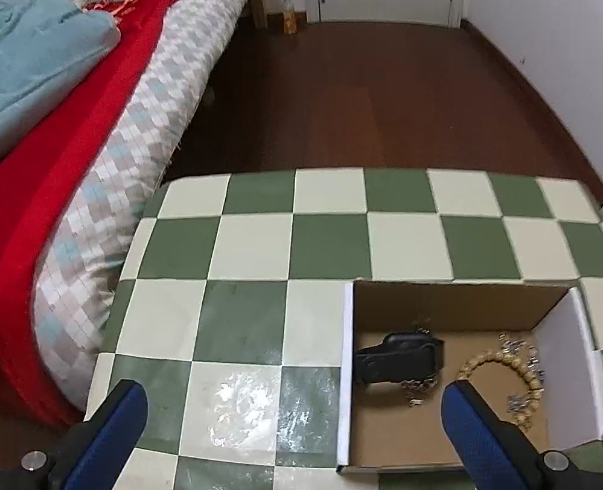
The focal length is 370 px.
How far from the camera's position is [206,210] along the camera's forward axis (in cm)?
38.6

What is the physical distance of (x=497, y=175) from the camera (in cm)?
39.5

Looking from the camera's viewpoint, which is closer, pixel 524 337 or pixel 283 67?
pixel 524 337

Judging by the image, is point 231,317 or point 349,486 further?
point 231,317

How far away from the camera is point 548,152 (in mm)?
1109

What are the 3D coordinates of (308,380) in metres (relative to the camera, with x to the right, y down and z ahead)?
(0.005, 0.103, 0.269)

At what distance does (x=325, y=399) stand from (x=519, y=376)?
16.3cm

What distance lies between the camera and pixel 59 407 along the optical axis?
1.150ft

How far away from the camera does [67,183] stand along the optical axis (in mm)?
384

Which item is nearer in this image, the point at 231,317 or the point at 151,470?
the point at 151,470

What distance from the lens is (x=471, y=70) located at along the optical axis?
58.04 inches

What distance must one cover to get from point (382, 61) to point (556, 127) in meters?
0.806

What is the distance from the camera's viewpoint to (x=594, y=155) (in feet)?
3.035

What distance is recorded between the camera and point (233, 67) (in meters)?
1.565

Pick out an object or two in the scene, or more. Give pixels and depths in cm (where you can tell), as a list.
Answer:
- box (347, 379): 19.9 cm
- bracelet (501, 370)
- red blanket (29, 190): 36.9 cm
- watch (395, 358): 21.7 cm

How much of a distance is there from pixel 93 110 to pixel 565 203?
671mm

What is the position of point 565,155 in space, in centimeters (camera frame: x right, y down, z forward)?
(97.1, -34.9, 108.4)

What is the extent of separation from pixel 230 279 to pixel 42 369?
9.30 inches
